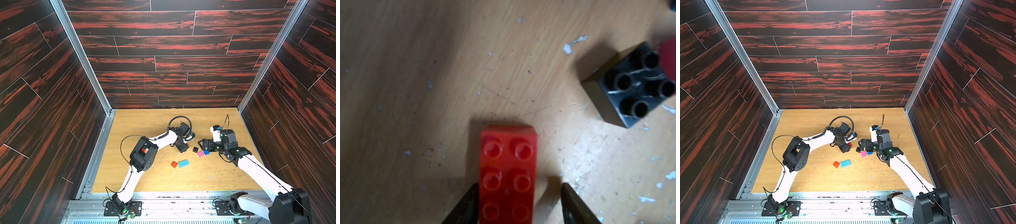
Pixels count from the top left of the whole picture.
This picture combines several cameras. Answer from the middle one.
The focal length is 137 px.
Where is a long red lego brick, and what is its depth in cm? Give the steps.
Position in the image: (506, 174)
Edges: (479, 178), (535, 180)
Size in the image = sqrt((535 - 479)**2 + (180 - 178)**2) = 56 px
True size ~ 3.0 cm
Depth = focal length * true size / size in the image = 137 * 3.0 / 56 = 7.3 cm
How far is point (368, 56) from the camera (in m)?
0.084
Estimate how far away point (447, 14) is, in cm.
8.3
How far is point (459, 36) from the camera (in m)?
0.084
